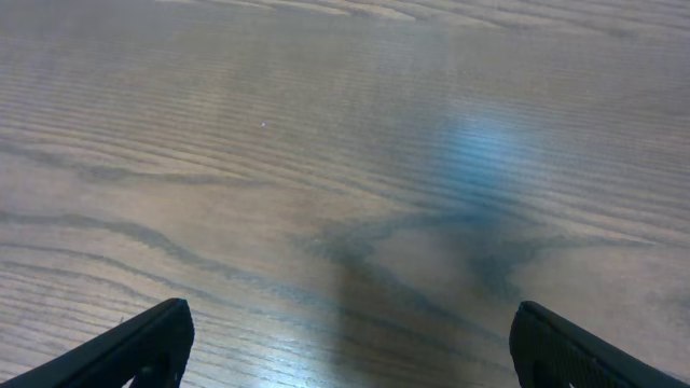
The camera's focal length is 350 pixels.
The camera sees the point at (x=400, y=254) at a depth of 22 centimeters.
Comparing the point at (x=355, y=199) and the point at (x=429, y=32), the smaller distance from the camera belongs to the point at (x=355, y=199).
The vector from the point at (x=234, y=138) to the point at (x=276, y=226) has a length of 8 centimeters.
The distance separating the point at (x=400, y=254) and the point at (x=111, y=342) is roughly 18 centimeters.
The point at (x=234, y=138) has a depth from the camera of 27 centimeters.
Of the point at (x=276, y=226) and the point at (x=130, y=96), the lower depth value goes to the point at (x=276, y=226).
